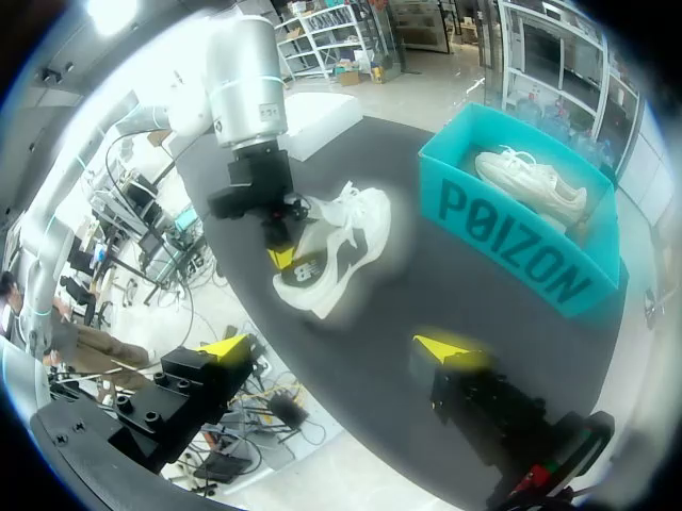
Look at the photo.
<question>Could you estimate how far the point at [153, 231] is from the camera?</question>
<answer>1572 millimeters</answer>
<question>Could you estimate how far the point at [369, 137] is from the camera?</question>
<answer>622 millimeters</answer>
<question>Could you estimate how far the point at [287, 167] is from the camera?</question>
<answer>277 millimeters</answer>
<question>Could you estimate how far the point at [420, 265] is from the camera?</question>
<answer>395 millimeters</answer>
